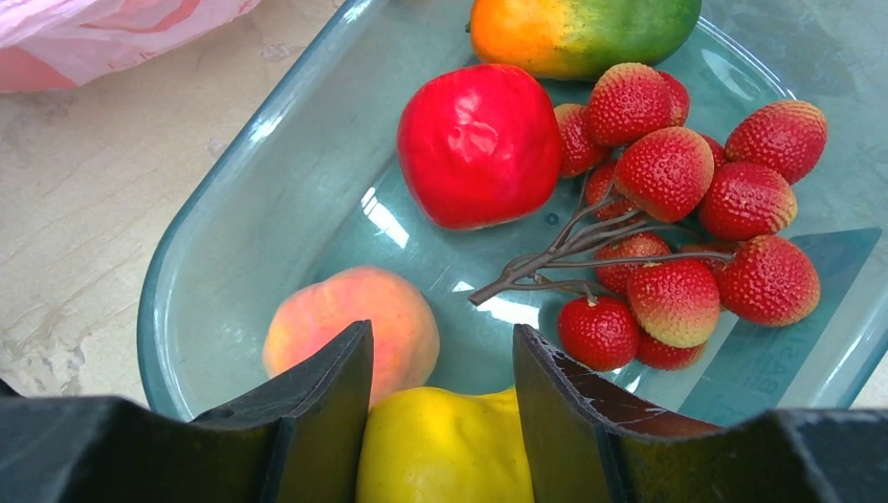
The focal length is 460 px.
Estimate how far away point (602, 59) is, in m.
0.227
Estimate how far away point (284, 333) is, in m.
0.191
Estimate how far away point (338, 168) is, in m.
0.264
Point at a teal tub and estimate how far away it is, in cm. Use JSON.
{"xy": [209, 210], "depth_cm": 18.3}
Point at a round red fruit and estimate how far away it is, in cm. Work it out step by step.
Position in the image: (479, 141)
Opposite edges: (400, 166), (556, 126)
Size in pixels = √((556 − 400)² + (166 − 126)²) = 161 px
Actual size ≈ 7.3 cm
Distance = focal length × actual size / size in pixels = 460 × 7.3 / 161 = 20.9 cm
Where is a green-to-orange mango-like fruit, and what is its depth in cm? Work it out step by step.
Position in the image: (586, 31)
Opposite edges: (471, 40), (685, 40)
Size in pixels = 685 − 471 = 214 px
Actual size ≈ 11.0 cm
Distance = focal length × actual size / size in pixels = 460 × 11.0 / 214 = 23.6 cm
